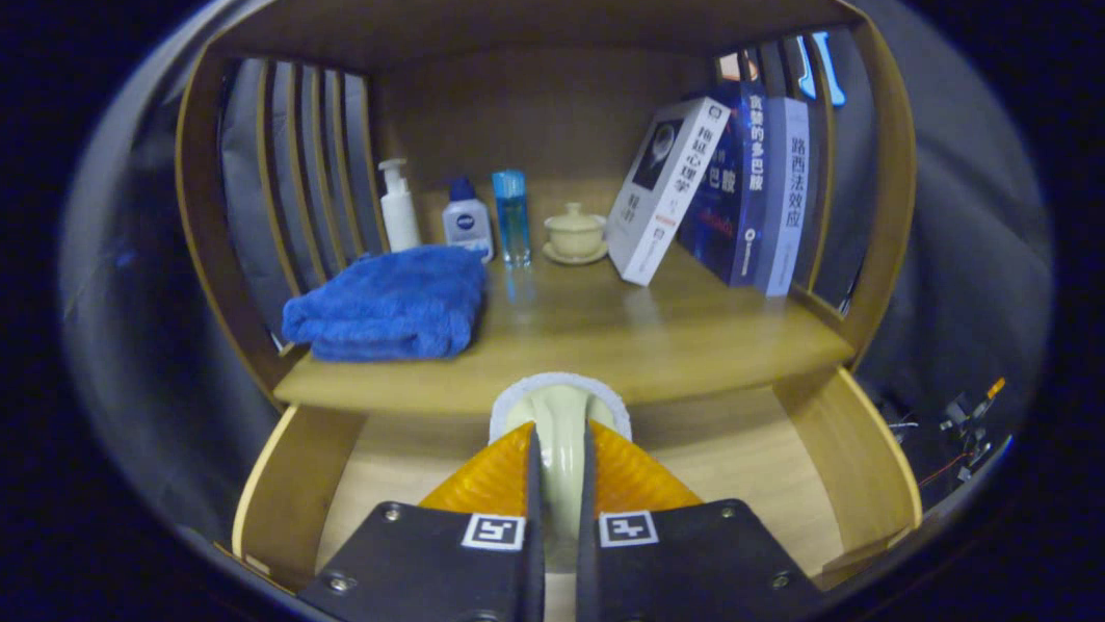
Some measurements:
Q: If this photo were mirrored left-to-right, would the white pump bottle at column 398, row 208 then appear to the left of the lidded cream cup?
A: No.
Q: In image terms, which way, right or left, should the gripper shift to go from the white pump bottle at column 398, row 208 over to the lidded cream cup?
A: Right.
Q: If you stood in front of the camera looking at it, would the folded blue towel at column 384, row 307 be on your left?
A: No.
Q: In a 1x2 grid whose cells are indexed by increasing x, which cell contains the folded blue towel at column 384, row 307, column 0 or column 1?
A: Column 0.
